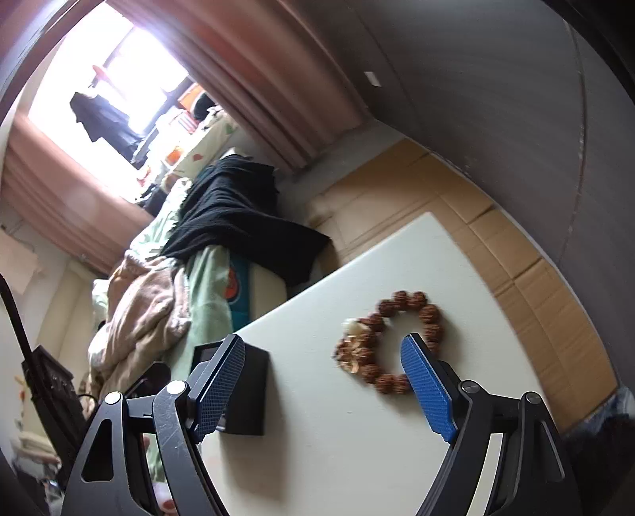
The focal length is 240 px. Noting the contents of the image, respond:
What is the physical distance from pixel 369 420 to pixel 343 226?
900 mm

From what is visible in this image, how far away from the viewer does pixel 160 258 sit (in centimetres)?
62.7

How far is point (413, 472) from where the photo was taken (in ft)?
0.462

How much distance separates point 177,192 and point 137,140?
1.041 m

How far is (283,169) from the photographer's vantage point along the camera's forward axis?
1443mm

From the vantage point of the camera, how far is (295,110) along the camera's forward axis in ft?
3.918

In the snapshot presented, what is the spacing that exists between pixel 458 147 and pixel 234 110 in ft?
3.787

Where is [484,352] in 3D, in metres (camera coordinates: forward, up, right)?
(0.159, -0.064, 0.133)

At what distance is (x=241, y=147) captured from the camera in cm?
133.4

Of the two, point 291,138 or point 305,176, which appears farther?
point 305,176

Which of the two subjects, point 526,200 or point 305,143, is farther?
point 305,143

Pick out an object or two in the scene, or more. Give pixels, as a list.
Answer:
- brown bead bracelet (391, 341)

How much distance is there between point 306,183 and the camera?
141.0cm

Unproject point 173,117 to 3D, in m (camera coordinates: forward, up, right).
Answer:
(1.477, 1.315, -1.251)

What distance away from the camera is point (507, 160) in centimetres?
44.0

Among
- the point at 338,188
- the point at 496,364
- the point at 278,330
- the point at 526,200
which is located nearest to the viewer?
the point at 496,364

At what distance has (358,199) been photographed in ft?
3.471

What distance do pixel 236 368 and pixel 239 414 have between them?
0.577 ft
